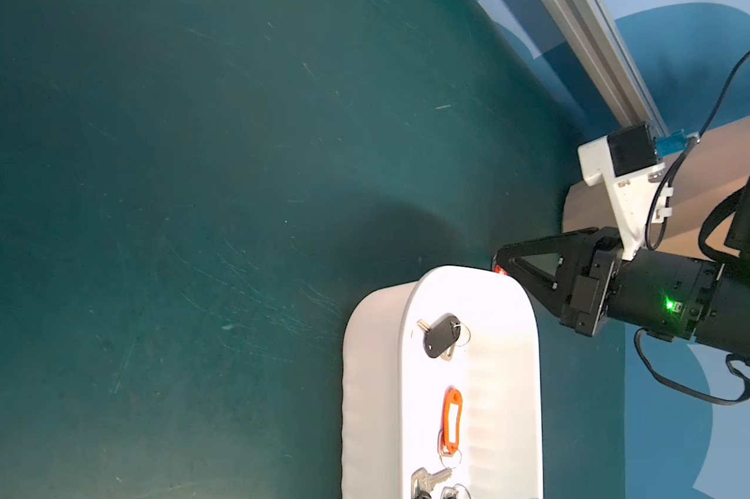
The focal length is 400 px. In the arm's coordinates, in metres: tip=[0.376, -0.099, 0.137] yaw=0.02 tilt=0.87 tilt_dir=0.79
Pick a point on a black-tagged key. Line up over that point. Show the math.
Black-tagged key: at (442, 335)
Spot straight below the gripper: (168, 406)
Error right in the picture ~ 0.207 m
Error up in the picture ~ 0.025 m
Picture right, in the arm's axes = (cos(yaw), sin(yaw)) = (cos(0.02), sin(0.02)) = (1.000, 0.020)
Picture up, in the arm's axes = (-sin(yaw), cos(yaw)) = (-0.020, 1.000)
Move = error right * picture right + error up * picture up = 0.207 * (1.000, 0.020) + 0.025 * (-0.020, 1.000) = (0.206, 0.029) m
Goal = tip + move = (0.376, -0.099) + (0.206, 0.029) = (0.582, -0.070) m
Distance to move = sqrt(0.206**2 + 0.029**2) = 0.208 m
Lined up before the move (within 0.02 m)? 0.208 >= 0.02, so no
